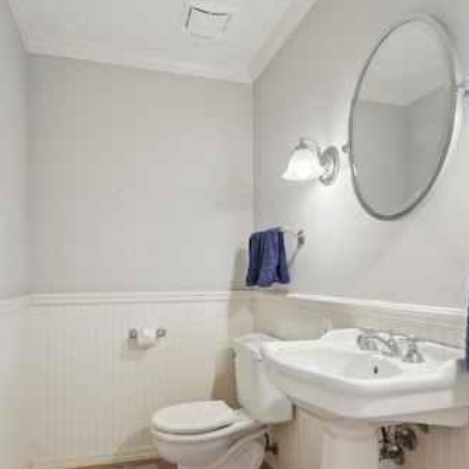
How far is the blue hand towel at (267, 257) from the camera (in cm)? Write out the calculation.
Opposite edges: (268, 228), (268, 287)
True size ≈ 30.8 cm
Apparent size = 287 - 228 = 59 px
Focal length ≈ 380 px
Distance = focal length · true size / apparent size = 380 · 30.8 / 59 = 198.4 cm
